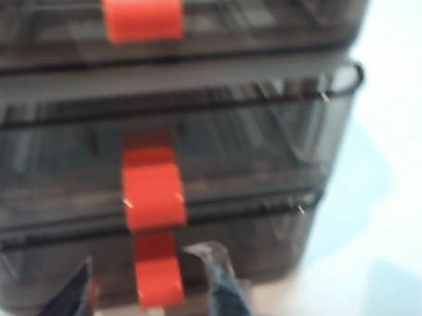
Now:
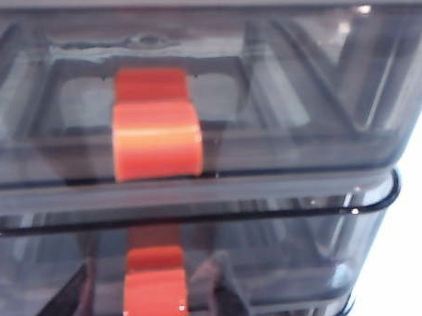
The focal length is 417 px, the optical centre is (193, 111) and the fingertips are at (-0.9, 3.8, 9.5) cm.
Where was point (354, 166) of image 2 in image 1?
[318, 47]
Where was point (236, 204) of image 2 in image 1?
[218, 92]
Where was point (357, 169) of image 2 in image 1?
[322, 50]
